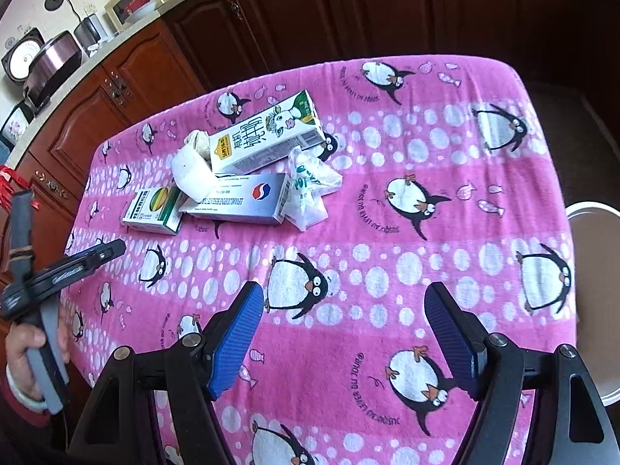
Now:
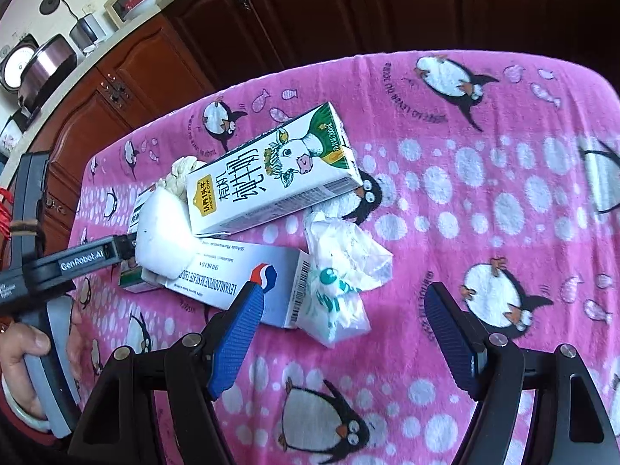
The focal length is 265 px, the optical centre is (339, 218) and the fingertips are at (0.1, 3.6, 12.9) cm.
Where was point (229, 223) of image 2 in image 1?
[239, 163]
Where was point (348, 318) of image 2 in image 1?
[312, 199]
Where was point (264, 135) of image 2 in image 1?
[265, 109]
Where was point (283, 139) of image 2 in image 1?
[277, 111]
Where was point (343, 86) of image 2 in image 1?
[315, 82]
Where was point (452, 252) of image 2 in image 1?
[380, 173]
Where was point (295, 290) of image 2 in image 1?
[281, 196]
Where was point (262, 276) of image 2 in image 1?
[260, 190]
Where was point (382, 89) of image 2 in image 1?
[339, 83]
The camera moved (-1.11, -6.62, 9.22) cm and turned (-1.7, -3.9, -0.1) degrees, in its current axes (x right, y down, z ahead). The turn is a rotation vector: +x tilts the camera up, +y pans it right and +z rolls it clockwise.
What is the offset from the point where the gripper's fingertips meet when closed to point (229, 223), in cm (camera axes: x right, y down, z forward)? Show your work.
Same point in image 1: (239, 163)
Lens distortion: too large to triangulate
Depth by eye ~ 16.2 cm
Right of the camera ~ -7.2 cm
Down from the camera ~ 0.4 cm
Offset = (right, down, depth) - fingertips = (-7.2, 0.4, 16.2) - (0.1, 3.6, 12.9) = (-7.3, -3.2, 3.3) cm
Between the fingers? no
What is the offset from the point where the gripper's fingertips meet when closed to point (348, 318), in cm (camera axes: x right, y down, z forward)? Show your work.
Same point in image 1: (312, 199)
Lens distortion: small
With the camera's turn undone = (312, 199) rotated by (1.7, 3.9, 0.1) degrees = (330, 191)
Disparity in y = 191 - 318 = -127 px
Pixels from centre = 191 - 218 = -27 px
Depth = (focal length * move down - pixels from centre * move ahead) / disparity = (265 * (-6.62) - (-27) * 9.22) / (-127) = (-1754.3 - (-248.94)) / (-127) = -1505.36 / (-127) = 11.9 cm
Right of the camera ~ 0.4 cm
Down from the camera ~ 4.7 cm
Offset = (right, down, depth) - fingertips = (0.4, 4.7, 11.9) - (0.1, 3.6, 12.9) = (0.3, 1.1, -1.0) cm
Between the fingers? yes
